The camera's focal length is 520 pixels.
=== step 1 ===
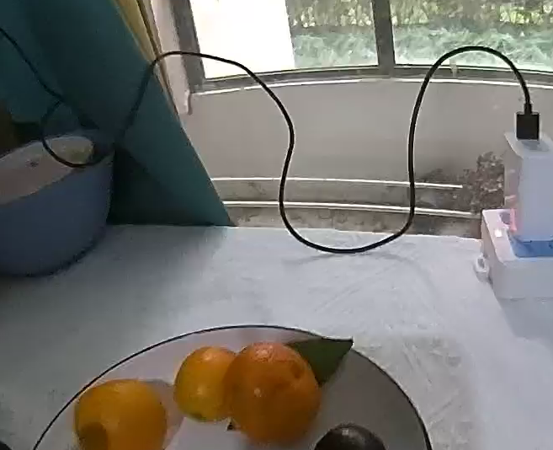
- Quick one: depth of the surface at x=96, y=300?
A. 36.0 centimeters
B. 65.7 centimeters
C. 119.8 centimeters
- A.
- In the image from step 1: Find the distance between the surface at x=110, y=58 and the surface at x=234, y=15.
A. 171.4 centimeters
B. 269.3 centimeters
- A.
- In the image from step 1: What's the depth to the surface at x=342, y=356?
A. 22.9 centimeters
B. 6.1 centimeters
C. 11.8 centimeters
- A.
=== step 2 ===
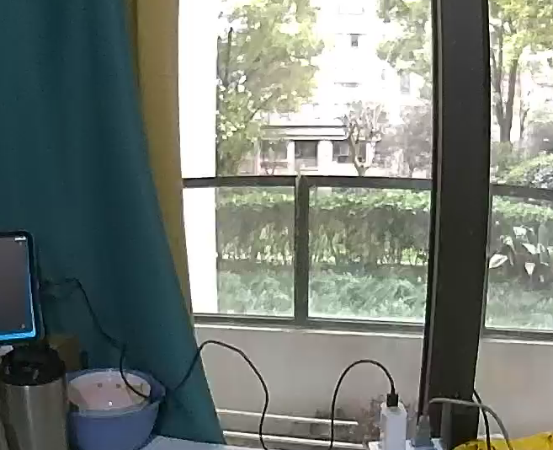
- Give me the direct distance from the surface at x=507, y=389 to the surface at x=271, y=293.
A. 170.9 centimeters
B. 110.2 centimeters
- B.
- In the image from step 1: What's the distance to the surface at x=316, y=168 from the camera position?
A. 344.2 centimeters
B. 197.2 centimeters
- B.
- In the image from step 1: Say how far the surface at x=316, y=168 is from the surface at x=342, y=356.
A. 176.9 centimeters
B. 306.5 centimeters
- A.
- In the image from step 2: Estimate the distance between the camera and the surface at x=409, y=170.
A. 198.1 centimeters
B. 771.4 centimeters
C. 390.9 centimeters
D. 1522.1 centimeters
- A.
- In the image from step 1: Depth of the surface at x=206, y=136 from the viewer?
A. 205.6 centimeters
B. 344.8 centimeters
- A.
